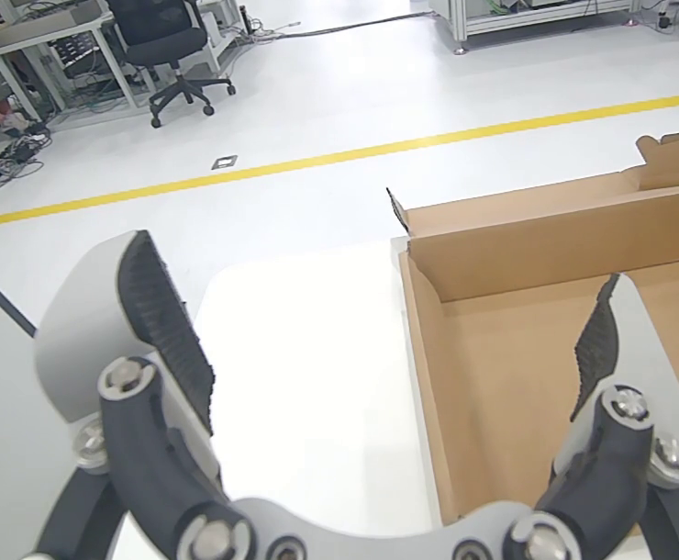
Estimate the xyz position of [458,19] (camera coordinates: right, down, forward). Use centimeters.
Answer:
(75.1, -165.8, 262.4)

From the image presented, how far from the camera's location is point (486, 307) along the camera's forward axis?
1.247 feet

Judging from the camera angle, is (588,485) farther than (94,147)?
No

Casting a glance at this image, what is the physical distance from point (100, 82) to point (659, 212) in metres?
4.36

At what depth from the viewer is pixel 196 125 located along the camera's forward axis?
8.996 feet

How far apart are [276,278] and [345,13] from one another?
172.02 inches

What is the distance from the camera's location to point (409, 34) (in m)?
3.18

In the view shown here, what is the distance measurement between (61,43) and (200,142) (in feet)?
7.23

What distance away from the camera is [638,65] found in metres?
2.09

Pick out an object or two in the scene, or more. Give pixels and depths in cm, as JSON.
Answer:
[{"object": "black office chair", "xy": [157, 12], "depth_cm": 275.3}]

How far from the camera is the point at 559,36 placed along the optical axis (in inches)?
100.73

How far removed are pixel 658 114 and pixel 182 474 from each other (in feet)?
7.65

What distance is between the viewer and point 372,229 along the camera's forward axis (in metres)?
1.65

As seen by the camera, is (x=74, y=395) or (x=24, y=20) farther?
(x=24, y=20)

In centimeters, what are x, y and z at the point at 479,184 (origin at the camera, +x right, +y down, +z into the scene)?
(55.8, -38.2, 169.4)

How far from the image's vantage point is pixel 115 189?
92.72 inches

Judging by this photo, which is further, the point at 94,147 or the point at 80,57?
the point at 80,57

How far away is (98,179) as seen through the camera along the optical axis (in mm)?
2484
